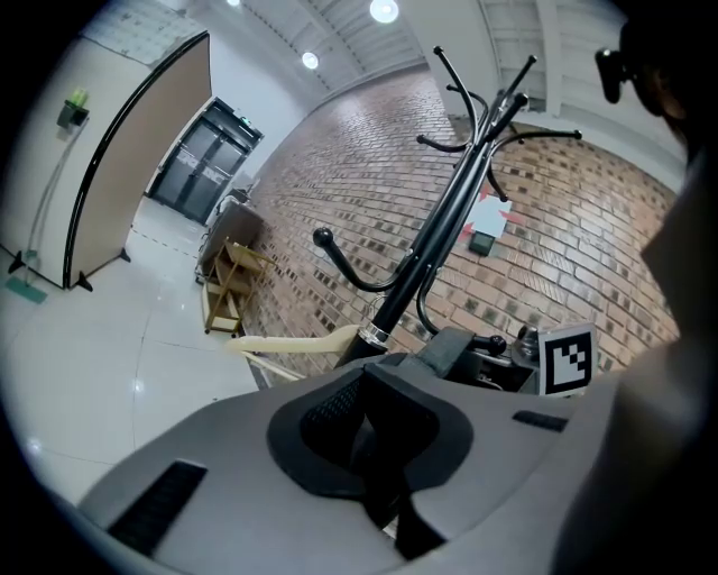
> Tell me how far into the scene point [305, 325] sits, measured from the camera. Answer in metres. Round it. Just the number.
0.91
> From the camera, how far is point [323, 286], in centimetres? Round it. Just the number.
93
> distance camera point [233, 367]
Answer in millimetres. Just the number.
985
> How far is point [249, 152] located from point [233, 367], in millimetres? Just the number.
4703
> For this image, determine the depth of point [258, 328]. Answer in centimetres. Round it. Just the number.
113
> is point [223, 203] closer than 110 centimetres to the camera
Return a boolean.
False
